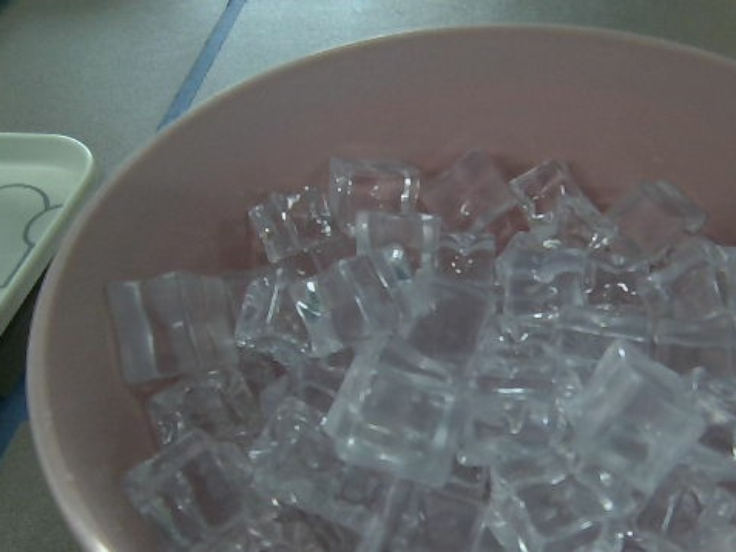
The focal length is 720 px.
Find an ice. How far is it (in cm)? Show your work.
Location: (173, 324)
Endpoints: (117, 334), (232, 314)
Span in pixels = sqrt((232 - 117)^2 + (334 - 314)^2) = 117 px
Real span ≈ 3.0 cm
Depth = focal length * real span / span in pixels = 720 * 3.0 / 117 = 18.5 cm
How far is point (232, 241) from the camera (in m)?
0.206
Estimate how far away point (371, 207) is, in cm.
22.5
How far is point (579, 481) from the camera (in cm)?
16.2
